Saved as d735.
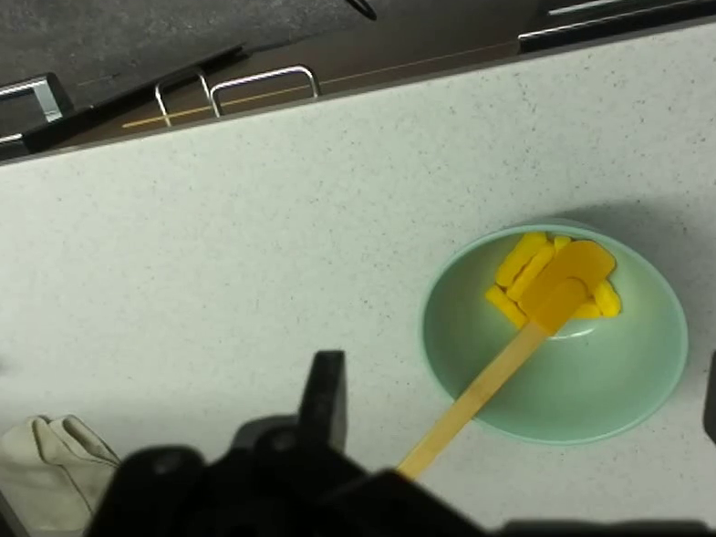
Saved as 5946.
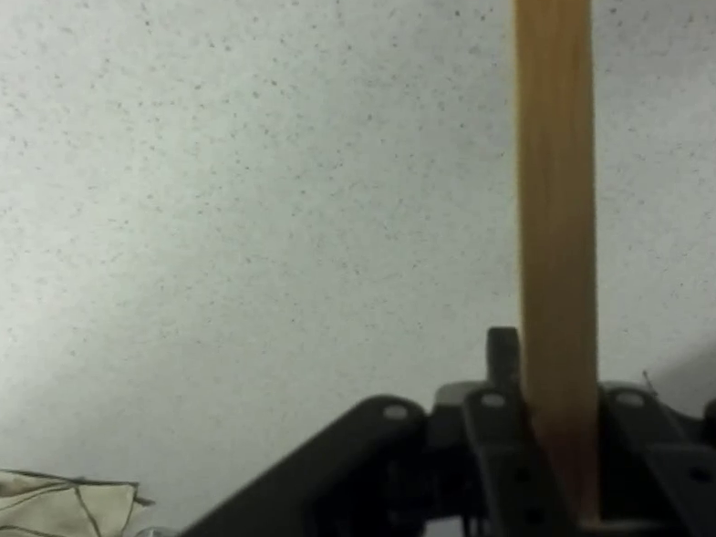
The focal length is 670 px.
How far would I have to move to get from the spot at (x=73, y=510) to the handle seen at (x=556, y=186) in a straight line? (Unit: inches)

about 21.2 inches

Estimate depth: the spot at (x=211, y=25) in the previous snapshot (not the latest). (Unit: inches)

about 59.4 inches

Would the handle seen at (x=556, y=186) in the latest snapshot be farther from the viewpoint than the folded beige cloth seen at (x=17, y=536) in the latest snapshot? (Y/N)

N

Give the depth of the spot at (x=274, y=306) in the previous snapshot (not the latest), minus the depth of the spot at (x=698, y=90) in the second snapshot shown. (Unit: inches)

11.1 inches

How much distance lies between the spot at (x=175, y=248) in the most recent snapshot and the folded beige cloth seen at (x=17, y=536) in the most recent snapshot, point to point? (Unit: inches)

about 13.5 inches

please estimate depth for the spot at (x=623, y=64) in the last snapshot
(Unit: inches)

about 11.6 inches

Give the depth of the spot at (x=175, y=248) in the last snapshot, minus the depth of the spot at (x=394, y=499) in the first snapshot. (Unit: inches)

10.4 inches

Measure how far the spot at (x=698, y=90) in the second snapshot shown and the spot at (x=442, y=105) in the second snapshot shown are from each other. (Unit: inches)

about 4.8 inches

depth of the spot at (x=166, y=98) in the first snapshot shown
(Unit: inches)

about 27.9 inches

